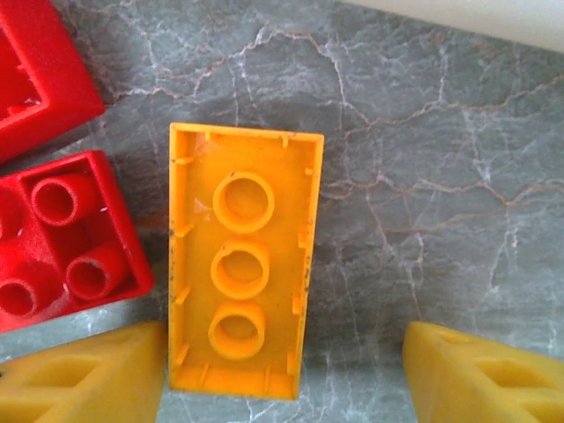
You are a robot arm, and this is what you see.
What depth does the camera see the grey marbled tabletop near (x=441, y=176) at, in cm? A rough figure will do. 8
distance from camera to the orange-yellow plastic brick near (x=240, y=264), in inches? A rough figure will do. 3
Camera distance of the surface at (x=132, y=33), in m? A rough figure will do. 0.08
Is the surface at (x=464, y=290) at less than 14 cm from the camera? yes
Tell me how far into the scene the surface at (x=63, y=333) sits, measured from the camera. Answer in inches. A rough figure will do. 4
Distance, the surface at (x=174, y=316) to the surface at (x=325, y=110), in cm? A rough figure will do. 6
